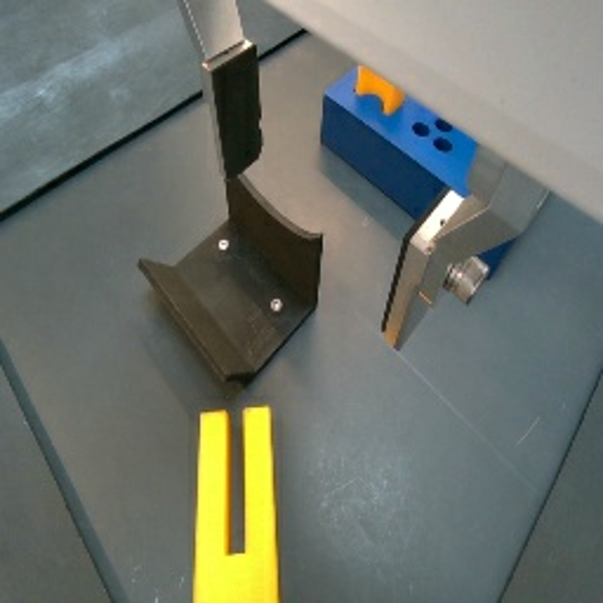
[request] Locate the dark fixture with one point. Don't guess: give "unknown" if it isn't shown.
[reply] (x=246, y=295)
